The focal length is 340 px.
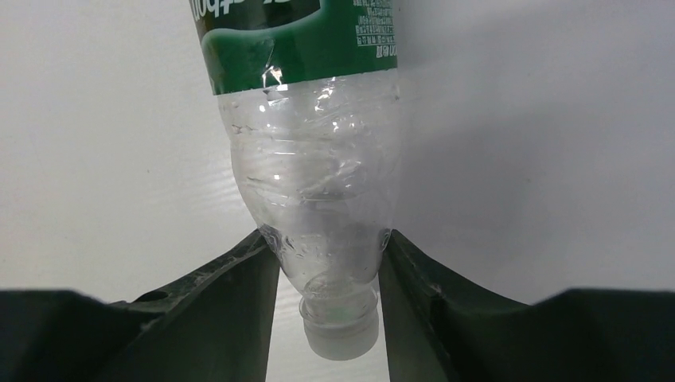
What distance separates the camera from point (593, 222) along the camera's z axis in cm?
15.0

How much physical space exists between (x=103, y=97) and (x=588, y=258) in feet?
0.82

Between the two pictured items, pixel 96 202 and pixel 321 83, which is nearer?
pixel 321 83

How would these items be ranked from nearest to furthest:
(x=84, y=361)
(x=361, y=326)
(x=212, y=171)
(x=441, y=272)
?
(x=84, y=361) → (x=441, y=272) → (x=361, y=326) → (x=212, y=171)

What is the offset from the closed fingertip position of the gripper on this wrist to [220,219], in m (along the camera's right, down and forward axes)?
(-0.058, -0.003, 0.032)

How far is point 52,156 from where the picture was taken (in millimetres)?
193

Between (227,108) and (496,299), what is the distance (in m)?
0.09

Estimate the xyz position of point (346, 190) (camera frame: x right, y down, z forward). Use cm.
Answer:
(0.4, 0.0, 10.4)

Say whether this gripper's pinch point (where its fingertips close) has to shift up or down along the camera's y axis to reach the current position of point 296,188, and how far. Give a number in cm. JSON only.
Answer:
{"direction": "up", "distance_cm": 1.9}

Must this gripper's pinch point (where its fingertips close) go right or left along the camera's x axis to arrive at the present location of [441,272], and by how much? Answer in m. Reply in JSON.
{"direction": "right", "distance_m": 0.031}

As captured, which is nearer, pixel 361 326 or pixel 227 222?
pixel 361 326

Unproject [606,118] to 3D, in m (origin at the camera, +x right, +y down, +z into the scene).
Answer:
(0.113, -0.030, 0.141)

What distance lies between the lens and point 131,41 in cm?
17.1

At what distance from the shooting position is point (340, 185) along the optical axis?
0.10 metres

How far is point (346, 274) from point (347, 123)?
0.05 meters

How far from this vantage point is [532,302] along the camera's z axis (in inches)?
6.33

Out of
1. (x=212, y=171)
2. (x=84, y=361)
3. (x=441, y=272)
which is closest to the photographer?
(x=84, y=361)

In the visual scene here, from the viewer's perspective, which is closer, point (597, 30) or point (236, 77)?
point (236, 77)

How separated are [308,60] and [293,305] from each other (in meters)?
0.13

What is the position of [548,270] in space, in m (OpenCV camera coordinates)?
(0.099, 0.037, 0.157)

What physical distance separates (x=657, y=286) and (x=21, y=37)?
0.34 m

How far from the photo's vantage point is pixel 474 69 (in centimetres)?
14.6

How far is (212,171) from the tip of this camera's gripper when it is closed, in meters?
0.07

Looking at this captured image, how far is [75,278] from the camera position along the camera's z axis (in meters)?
0.21

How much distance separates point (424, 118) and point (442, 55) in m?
0.03

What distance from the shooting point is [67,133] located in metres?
0.19

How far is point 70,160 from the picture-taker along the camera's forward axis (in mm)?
191
